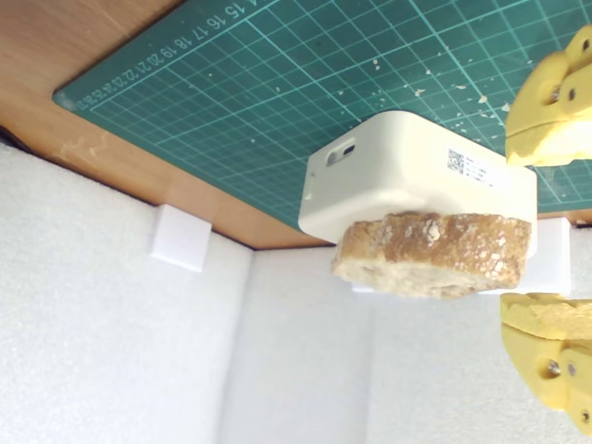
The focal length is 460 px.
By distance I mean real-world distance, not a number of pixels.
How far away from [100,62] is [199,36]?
0.276 feet

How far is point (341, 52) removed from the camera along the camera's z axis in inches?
10.01

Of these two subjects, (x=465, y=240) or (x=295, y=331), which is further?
(x=295, y=331)

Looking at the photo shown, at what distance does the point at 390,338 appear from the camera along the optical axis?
49.1 cm

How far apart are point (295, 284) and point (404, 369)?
189mm

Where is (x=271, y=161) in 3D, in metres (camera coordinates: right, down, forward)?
(-0.022, -0.052, 0.395)

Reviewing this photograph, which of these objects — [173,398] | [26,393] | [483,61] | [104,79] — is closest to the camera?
[483,61]

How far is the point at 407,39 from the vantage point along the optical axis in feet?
0.784

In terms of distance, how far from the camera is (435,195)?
28.8 cm

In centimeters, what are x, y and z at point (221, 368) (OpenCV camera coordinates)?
(-10.1, 20.0, 61.0)

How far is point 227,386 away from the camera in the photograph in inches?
24.13

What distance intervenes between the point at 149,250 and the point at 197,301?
98 mm

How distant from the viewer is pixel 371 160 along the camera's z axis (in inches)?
11.61

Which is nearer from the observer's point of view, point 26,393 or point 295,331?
point 26,393

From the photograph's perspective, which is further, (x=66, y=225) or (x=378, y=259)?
(x=66, y=225)

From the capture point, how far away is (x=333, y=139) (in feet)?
1.124

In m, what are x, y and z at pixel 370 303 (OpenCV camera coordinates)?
(0.085, 0.093, 0.525)

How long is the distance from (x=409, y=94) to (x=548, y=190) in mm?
158

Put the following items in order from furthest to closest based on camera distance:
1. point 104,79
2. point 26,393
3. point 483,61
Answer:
point 26,393 → point 104,79 → point 483,61

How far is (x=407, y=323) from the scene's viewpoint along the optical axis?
0.486 meters

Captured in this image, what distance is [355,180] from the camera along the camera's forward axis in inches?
11.97

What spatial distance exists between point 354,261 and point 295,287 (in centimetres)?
30.1

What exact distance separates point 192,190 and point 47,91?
0.606 ft
